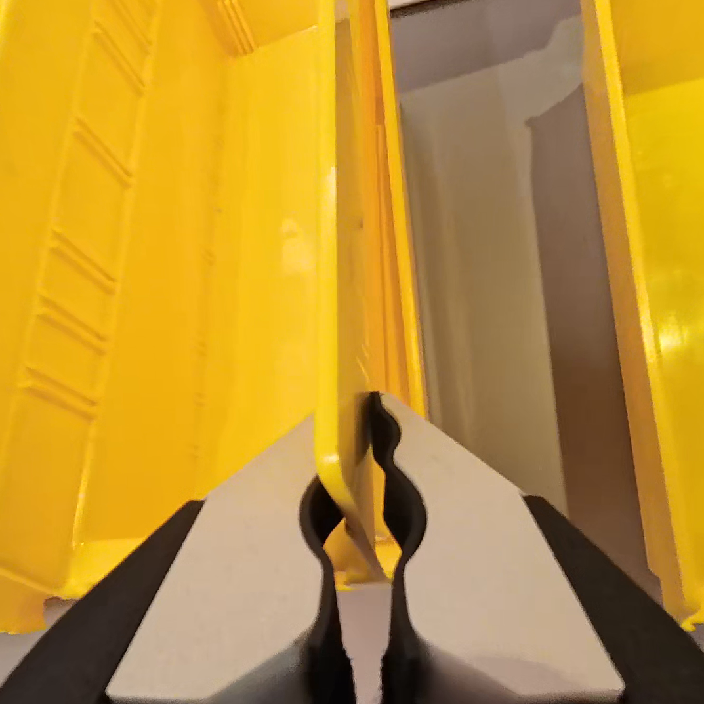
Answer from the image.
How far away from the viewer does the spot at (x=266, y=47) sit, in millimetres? 299 millimetres.
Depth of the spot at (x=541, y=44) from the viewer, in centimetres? The depth is 33.8 centimetres.
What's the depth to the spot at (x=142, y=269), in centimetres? It's roughly 21.6 centimetres from the lens.
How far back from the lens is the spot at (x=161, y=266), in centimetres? I'd estimate 22.5 centimetres.
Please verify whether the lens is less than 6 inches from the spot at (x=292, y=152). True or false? False.
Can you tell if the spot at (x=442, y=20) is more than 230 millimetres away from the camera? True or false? True.
